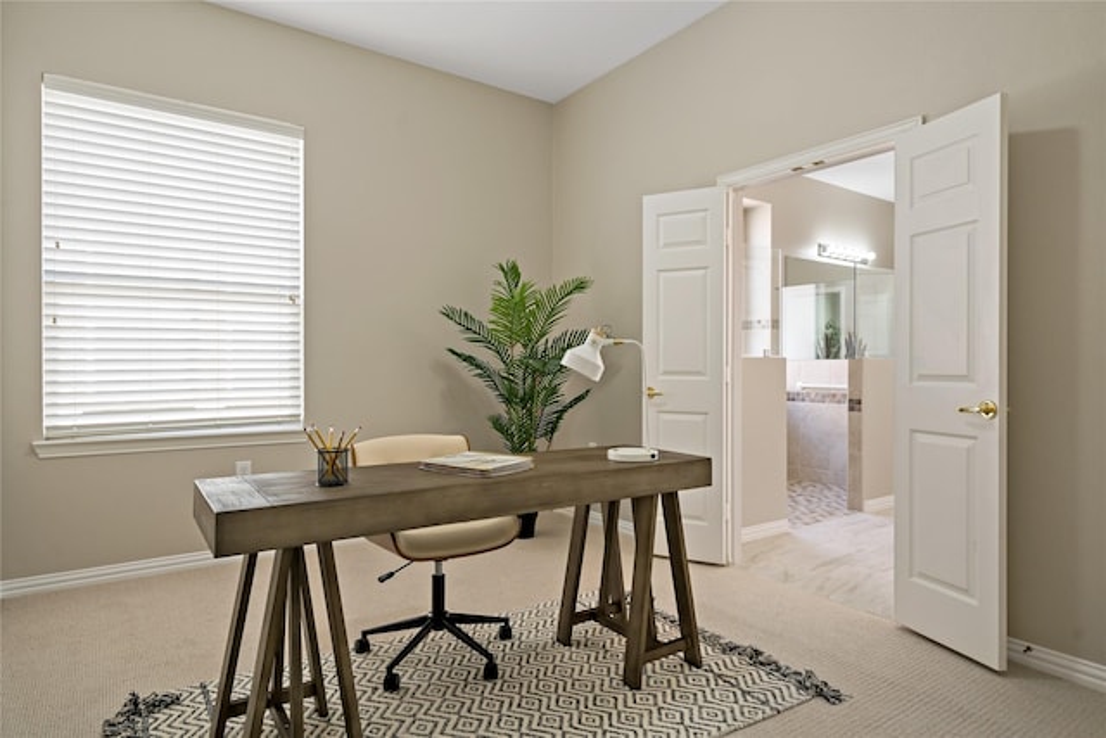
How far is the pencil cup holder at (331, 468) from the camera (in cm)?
198.0
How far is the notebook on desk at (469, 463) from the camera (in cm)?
217.6
